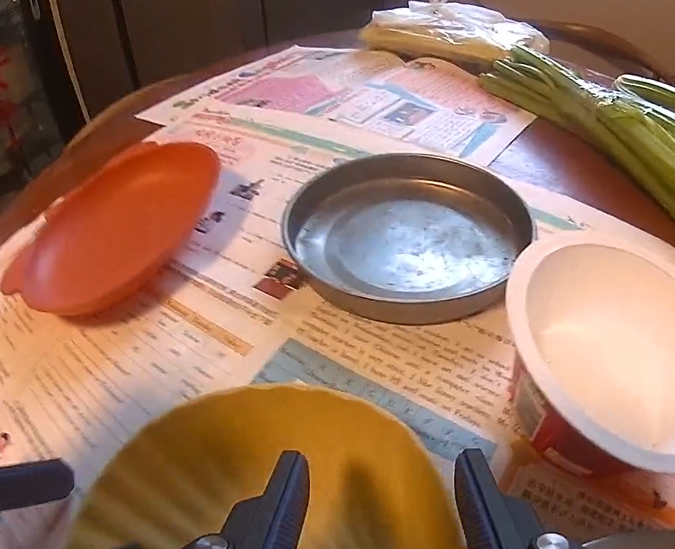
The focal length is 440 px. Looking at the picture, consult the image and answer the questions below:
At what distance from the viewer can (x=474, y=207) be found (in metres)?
0.267

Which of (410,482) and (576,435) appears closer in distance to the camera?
(576,435)

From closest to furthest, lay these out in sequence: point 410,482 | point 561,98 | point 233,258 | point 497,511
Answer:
point 497,511 < point 410,482 < point 233,258 < point 561,98

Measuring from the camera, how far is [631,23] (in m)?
0.877

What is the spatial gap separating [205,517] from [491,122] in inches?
14.80

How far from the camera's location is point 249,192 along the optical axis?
0.302 metres

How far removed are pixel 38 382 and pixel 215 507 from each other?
13.8 cm

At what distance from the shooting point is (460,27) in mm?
469

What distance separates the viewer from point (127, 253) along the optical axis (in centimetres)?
25.1

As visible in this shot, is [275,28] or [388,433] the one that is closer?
[388,433]

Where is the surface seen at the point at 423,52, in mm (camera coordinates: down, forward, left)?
(-276, 482, -96)

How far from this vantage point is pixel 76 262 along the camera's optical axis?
25.3 cm

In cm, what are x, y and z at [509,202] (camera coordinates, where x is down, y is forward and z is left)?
(-4.7, 25.0, -10.2)

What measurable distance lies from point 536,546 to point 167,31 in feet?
3.978

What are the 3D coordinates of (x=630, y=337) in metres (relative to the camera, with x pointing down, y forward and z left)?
(0.025, 0.169, -0.135)

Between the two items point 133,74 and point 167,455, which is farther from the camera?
point 133,74

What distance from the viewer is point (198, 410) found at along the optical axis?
0.155m

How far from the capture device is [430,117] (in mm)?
377

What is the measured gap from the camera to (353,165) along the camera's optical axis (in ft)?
0.920

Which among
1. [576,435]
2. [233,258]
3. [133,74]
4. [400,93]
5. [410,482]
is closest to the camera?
[576,435]

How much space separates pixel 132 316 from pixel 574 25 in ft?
4.240

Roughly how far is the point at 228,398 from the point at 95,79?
154.8 centimetres

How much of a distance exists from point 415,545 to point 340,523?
0.029 metres
